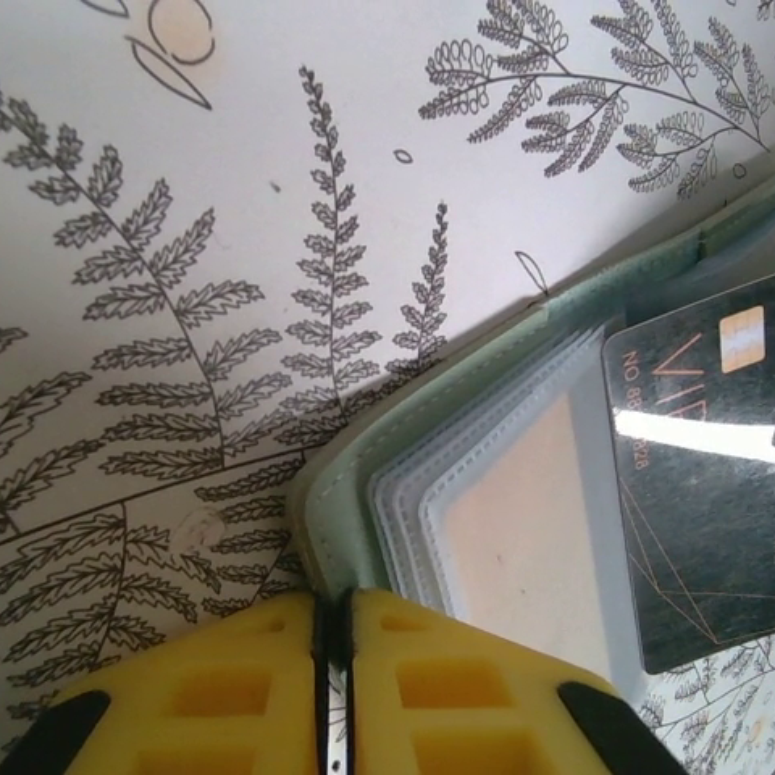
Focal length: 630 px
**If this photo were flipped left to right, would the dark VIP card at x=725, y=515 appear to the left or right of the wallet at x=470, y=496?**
Left

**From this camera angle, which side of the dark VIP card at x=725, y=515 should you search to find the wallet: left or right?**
Left

